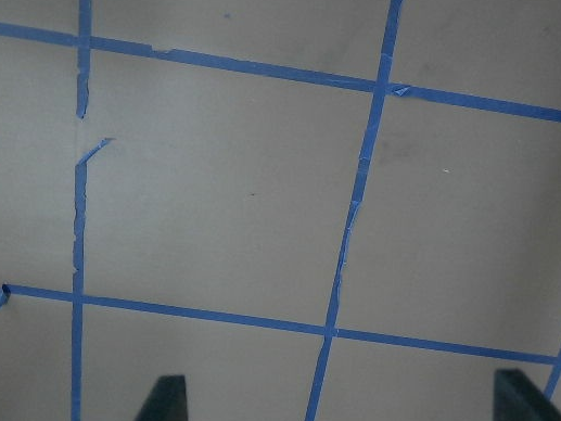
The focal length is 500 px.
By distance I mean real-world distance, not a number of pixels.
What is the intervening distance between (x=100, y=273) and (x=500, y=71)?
1.294 feet

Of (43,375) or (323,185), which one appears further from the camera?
(43,375)

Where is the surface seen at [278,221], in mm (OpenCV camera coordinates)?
(-2, 10, 453)

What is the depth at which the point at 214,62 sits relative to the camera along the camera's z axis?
408 mm

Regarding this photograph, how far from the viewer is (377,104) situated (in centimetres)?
41.5

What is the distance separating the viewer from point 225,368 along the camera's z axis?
50.7cm

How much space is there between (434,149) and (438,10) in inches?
4.40

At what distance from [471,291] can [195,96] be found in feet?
1.011

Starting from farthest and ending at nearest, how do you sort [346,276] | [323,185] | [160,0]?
1. [346,276]
2. [323,185]
3. [160,0]

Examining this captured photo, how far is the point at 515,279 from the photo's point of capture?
0.466 meters

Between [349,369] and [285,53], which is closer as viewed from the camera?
[285,53]

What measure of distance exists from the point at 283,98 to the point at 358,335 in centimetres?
23.9

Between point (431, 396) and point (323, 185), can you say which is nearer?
point (323, 185)

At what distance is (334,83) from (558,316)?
31.2 cm

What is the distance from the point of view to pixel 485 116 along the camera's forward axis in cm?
41.6

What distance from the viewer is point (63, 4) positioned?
1.301ft

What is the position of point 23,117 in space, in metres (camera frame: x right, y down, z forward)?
(-0.215, -0.078, 0.428)

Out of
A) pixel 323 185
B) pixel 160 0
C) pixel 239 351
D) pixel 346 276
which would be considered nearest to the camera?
pixel 160 0

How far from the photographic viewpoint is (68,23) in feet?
1.316

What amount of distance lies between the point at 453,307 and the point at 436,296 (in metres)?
0.020

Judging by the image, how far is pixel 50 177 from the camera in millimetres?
445

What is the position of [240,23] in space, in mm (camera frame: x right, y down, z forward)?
(-32, -148, 397)

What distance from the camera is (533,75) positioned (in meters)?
0.403
